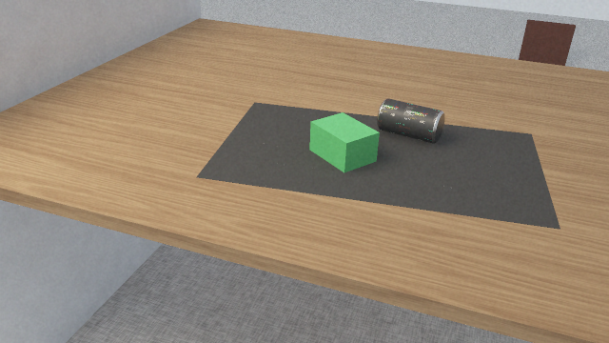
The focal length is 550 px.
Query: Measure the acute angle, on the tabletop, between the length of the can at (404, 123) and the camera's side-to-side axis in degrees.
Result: 30 degrees
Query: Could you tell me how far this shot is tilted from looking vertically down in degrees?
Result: 60 degrees
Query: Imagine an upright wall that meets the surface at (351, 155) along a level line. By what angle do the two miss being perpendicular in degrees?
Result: 90 degrees
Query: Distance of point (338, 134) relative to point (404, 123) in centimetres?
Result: 17 cm
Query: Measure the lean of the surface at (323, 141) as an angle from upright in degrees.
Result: 0 degrees
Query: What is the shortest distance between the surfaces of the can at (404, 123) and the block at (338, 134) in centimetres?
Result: 8 cm
